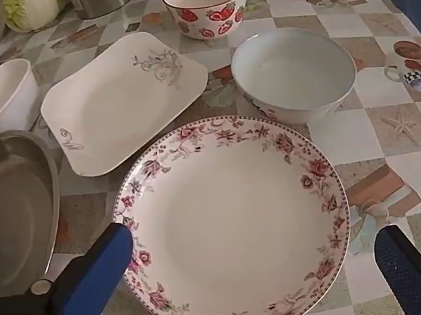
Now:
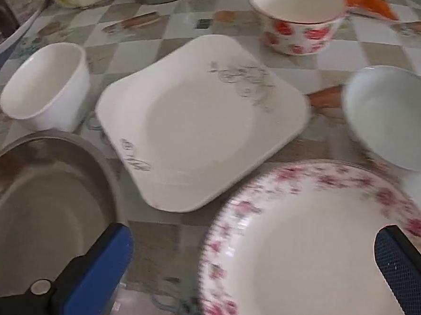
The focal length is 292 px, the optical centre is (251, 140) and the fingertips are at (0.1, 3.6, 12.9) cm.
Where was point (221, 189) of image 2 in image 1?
[131, 152]
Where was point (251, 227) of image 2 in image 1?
[160, 184]
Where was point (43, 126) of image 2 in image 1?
[2, 129]
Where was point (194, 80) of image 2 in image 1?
[121, 73]
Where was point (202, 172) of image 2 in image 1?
[123, 144]
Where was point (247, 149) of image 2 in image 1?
[160, 121]
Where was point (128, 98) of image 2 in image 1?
[66, 96]
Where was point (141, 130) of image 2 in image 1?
[77, 120]
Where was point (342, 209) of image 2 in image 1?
[246, 161]
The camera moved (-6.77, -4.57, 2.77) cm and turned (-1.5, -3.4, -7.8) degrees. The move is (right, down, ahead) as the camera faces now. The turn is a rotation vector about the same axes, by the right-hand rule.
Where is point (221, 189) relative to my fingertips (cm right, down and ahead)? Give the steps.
In image 1: (131, 152)
Lens distortion: too large to triangulate
Estimated depth ≈ 21.9 cm
Right of the camera = (x − centre x) × depth ÷ focal length = (221 − 251) × 21.9 ÷ 292 = -2.2 cm
Down from the camera = (y − centre y) × depth ÷ focal length = (189 − 140) × 21.9 ÷ 292 = 3.7 cm
Offset = (right, down, depth) − fingertips = (-2.2, 3.7, 21.9) − (0.1, 3.6, 12.9) = (-2.3, 0.1, 9.0) cm
Between the fingers? no
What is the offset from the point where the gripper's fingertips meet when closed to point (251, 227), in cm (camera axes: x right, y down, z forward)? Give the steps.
In image 1: (160, 184)
Lens distortion: small
Corrected for the turn = (160, 184) rotated by (1.5, 3.4, 7.8) degrees = (174, 164)
Disparity in x = 174 − 251 = -77 px
Pixels from centre = 174 − 251 = -77 px
Depth = (focal length × move right − pixels from centre × move ahead) ÷ disparity = (292 × (-6.77) − (-77) × 2.77) ÷ (-77) = (-1976.84 − (-213.29)) ÷ (-77) = -1763.55 ÷ (-77) = 22.9 cm
Right of the camera ≈ 0.0 cm
Down from the camera ≈ 7.1 cm
Offset = (right, down, depth) − fingertips = (0.0, 7.1, 22.9) − (0.1, 3.6, 12.9) = (-0.1, 3.5, 10.0) cm
Between the fingers? no
